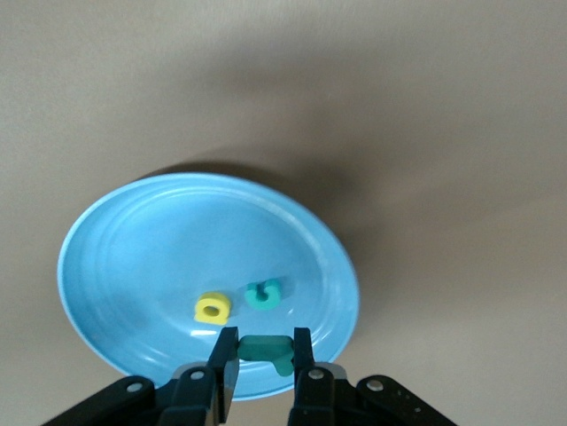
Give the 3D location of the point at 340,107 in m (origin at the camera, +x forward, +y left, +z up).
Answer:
(0.192, -0.030, 0.061)

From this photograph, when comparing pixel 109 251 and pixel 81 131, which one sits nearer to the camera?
pixel 81 131

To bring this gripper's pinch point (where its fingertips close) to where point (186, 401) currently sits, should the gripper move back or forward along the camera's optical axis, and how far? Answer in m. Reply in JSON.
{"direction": "back", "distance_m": 0.065}

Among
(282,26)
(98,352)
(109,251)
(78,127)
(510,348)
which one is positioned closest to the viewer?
(282,26)

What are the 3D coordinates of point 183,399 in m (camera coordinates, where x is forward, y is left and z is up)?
(0.101, 0.030, -0.054)

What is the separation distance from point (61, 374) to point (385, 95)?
0.340 meters

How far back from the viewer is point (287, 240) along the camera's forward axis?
0.736 ft

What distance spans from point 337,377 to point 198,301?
0.138 meters

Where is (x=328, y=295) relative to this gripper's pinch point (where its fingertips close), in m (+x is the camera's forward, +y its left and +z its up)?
(0.077, -0.040, 0.007)

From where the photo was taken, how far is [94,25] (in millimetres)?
172

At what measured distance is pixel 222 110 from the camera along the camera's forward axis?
0.629ft

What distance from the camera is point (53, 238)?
0.231 meters

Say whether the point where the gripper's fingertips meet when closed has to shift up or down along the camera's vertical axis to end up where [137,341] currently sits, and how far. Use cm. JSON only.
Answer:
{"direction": "down", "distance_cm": 3.3}

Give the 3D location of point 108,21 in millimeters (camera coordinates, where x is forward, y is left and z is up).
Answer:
(171, 90, 98)

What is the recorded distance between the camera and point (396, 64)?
181 millimetres

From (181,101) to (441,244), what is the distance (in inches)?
7.48

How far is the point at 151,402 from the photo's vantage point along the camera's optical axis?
108 millimetres

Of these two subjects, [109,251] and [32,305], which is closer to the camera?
[109,251]

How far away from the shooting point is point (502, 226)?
22.9cm

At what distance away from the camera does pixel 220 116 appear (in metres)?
0.193

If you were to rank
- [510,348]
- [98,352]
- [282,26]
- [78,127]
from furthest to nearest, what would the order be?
1. [510,348]
2. [98,352]
3. [78,127]
4. [282,26]

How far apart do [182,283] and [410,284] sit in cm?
16.5

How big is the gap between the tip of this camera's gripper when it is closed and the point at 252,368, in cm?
13.2

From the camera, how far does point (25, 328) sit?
0.886 feet

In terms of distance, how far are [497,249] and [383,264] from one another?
80 millimetres

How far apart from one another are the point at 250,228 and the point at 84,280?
118 millimetres

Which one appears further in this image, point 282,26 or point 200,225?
point 200,225
